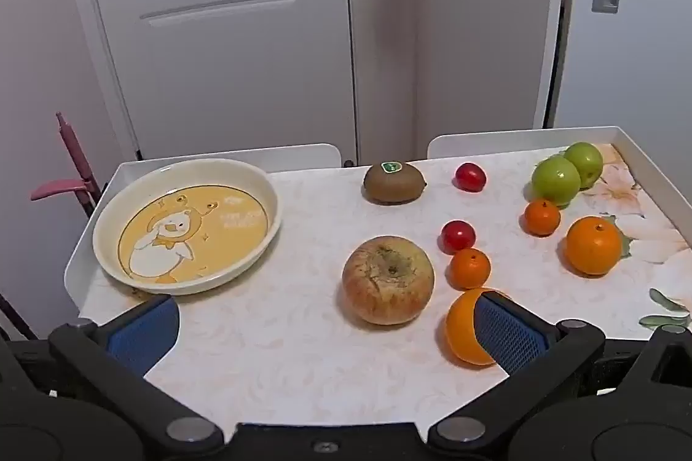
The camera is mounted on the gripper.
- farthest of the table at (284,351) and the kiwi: The kiwi.
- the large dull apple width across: 0.069 meters.
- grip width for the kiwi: 0.044 meters.
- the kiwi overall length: 0.066 meters.
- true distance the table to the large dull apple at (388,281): 0.100 meters.
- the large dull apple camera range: 0.328 meters.
